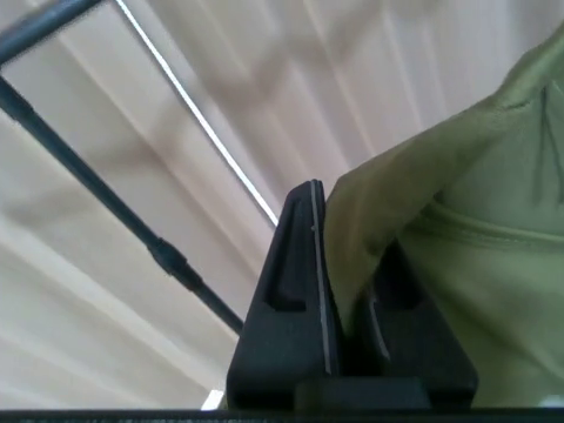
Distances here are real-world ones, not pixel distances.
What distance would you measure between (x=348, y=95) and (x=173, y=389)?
0.901 meters

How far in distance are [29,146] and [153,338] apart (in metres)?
0.518

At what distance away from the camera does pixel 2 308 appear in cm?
77.6

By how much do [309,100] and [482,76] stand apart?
36.6 cm

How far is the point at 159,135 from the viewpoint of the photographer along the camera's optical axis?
25.72 inches

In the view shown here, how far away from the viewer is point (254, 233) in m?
0.821

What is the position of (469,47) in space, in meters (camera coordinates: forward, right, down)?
(0.694, 0.352, -0.308)

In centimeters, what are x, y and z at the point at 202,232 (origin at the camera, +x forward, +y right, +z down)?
(79.2, -16.1, 4.2)

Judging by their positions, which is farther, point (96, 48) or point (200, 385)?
point (200, 385)

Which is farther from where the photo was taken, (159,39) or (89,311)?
(89,311)

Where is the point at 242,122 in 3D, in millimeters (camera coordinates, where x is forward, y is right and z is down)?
(679, -68, -157)

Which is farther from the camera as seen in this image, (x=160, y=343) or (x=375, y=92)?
(x=160, y=343)

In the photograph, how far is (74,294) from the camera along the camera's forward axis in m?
0.784

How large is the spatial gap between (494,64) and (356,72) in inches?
11.61

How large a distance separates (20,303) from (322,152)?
2.200 feet

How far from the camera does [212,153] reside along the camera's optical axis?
2.277ft

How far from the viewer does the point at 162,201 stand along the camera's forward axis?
2.399 ft

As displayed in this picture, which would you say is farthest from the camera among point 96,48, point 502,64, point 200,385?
point 200,385

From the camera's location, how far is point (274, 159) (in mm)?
734

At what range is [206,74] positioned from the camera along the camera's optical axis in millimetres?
617

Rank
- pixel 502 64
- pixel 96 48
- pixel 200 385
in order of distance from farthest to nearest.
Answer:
pixel 200 385 > pixel 502 64 > pixel 96 48

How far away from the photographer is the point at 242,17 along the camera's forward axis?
0.580m

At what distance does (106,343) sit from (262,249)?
42.5 cm
